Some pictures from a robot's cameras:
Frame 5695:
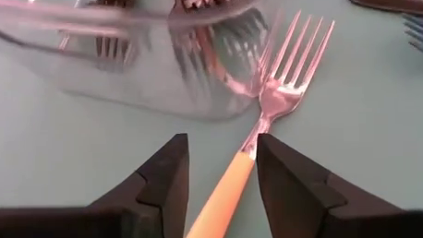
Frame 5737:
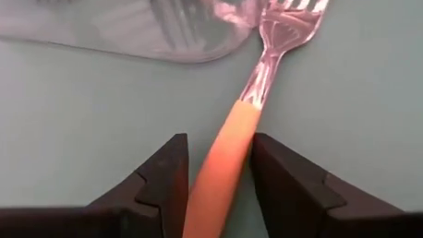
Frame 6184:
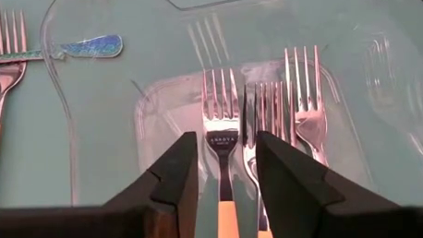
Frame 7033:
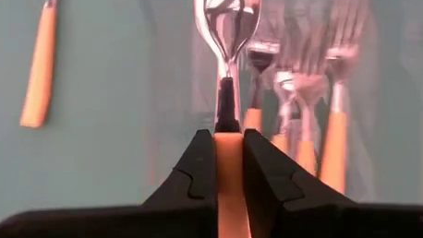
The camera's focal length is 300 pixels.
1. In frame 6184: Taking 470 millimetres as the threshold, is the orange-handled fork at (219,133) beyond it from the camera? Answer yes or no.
no
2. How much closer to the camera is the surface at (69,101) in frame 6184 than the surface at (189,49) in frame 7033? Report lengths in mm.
36 millimetres
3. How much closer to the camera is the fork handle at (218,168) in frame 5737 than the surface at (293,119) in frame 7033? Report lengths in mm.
142 millimetres
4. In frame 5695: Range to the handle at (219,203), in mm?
154 millimetres
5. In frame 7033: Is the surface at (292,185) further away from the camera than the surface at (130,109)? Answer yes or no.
no
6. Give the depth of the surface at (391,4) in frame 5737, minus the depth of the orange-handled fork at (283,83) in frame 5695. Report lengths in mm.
-56 millimetres
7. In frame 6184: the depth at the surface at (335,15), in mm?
232 millimetres
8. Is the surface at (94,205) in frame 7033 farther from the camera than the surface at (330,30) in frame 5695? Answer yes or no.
yes
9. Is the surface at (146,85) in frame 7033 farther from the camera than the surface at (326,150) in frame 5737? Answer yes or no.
yes
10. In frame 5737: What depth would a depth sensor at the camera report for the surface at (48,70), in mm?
134 millimetres
